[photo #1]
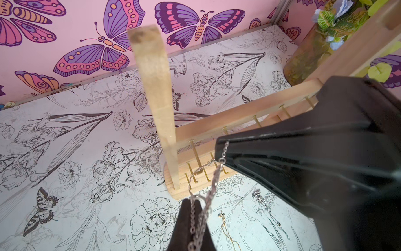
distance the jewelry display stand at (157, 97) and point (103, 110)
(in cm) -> 45.0
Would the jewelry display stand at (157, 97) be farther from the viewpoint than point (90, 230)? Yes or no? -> no
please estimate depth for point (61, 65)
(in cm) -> 39.5
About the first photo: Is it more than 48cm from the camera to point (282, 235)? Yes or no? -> no
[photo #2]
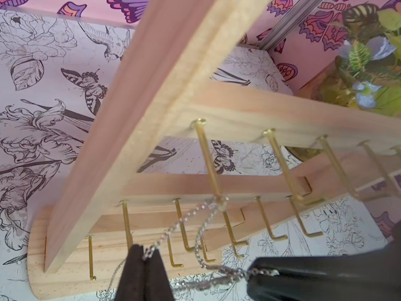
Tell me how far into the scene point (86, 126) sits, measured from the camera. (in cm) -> 34.5
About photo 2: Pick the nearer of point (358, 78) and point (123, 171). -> point (123, 171)
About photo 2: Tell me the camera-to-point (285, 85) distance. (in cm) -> 75.1
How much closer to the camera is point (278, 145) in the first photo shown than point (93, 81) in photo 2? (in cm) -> 30.1
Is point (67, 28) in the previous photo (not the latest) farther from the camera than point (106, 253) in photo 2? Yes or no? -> yes
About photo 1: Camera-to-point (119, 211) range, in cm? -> 33.9
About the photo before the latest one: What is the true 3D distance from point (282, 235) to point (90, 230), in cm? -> 44.1
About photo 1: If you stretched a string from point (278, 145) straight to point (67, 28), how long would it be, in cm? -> 50.4
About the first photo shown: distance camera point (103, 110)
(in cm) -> 42.8
